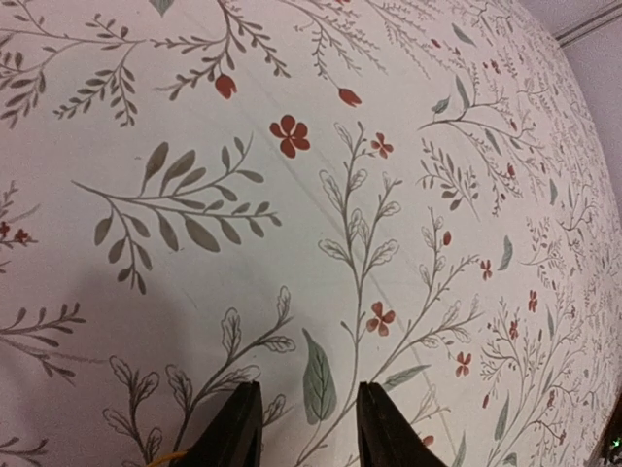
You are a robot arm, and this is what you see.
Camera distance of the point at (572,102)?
Approximately 399 mm

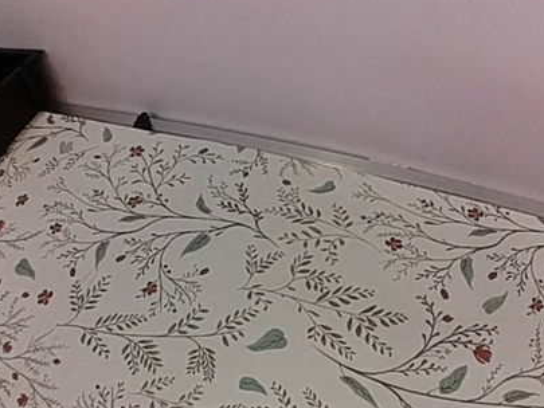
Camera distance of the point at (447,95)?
Approximately 397 mm

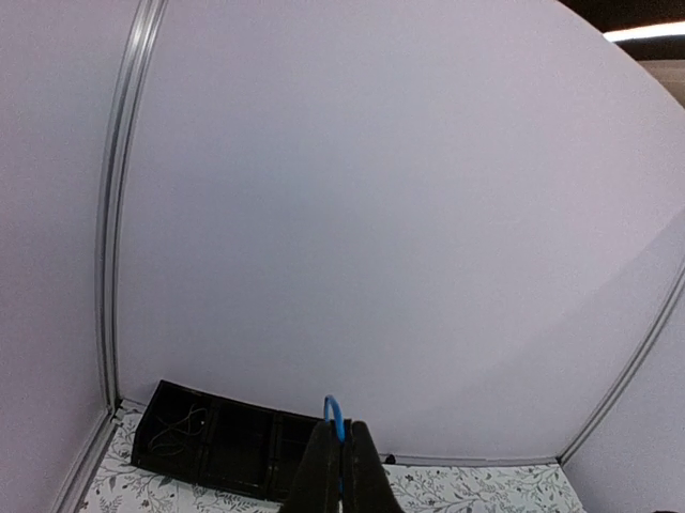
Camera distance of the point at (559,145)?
Approximately 502 mm

